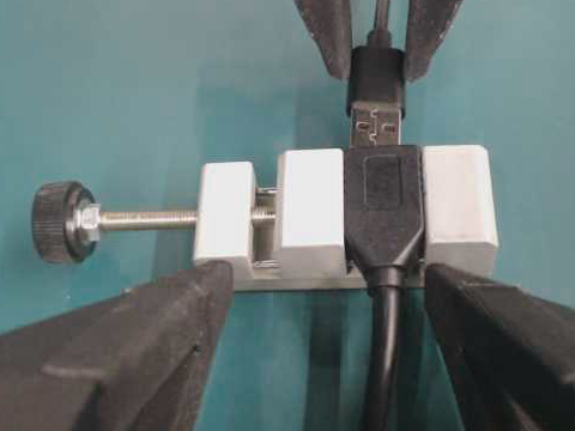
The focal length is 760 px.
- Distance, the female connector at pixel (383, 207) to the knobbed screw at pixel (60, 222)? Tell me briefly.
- About 0.067 m.
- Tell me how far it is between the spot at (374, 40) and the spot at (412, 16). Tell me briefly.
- Around 0.017 m.
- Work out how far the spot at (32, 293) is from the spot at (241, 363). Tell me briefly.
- I get 0.053 m.
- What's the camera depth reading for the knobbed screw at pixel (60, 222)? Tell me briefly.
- The depth is 0.159 m.
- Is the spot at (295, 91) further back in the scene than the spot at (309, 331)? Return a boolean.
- True
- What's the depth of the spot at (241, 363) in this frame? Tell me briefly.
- I'd estimate 0.160 m.
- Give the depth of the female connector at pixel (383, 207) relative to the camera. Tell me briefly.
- 0.147 m or so.
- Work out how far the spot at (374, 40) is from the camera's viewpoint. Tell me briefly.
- Somewhere near 0.178 m.
